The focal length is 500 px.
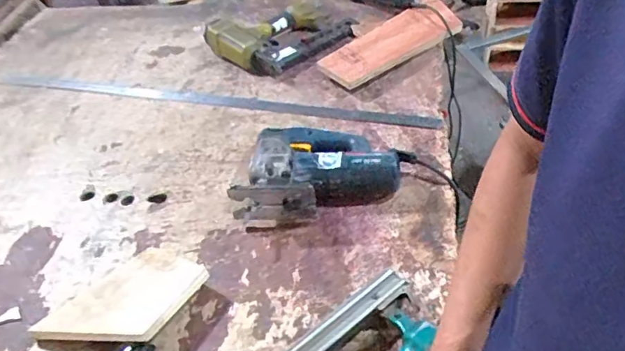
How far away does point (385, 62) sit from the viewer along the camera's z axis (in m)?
1.016

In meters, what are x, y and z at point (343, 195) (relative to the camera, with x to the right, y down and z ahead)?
(0.050, 0.032, 0.809)

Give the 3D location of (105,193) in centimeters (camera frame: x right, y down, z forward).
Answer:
(-35.9, 3.1, 92.0)

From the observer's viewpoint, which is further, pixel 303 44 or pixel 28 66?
pixel 28 66

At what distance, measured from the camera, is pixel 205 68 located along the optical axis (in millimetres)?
1139

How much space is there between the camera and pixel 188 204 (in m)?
0.870

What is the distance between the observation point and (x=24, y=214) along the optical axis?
2.952ft

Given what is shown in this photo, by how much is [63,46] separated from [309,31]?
24.82 inches

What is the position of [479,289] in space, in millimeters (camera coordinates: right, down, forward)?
(149, 102, 440)

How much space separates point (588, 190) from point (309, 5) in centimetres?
103.5

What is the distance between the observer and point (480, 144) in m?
1.863

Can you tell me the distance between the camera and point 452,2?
2.427m

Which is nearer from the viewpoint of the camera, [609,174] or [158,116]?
[609,174]

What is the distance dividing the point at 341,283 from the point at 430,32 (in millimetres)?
621

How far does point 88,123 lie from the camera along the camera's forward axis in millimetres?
1071

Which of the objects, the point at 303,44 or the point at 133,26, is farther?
the point at 133,26

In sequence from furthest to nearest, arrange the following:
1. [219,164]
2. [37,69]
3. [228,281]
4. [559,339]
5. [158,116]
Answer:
[37,69] > [158,116] > [219,164] > [228,281] > [559,339]

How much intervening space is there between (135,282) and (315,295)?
249mm

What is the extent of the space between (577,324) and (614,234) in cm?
5.8

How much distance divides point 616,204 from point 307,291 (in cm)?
52.1

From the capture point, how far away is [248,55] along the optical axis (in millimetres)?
1077

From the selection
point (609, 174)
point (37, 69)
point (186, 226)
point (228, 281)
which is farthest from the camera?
point (37, 69)

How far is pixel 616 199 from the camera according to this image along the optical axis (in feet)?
0.801
